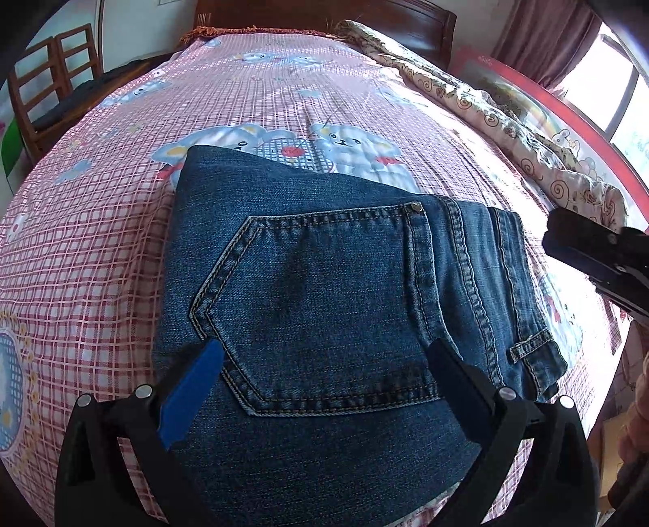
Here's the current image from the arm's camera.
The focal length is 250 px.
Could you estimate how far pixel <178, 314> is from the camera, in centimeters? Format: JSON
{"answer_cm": 10.0}

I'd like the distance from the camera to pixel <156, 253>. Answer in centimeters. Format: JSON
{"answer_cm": 14.5}

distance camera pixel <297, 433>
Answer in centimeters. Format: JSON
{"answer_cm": 8.7}

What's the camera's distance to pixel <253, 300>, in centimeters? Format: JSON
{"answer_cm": 11.3}

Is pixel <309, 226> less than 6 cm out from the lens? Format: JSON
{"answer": false}

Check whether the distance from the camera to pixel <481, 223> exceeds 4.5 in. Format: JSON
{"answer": true}

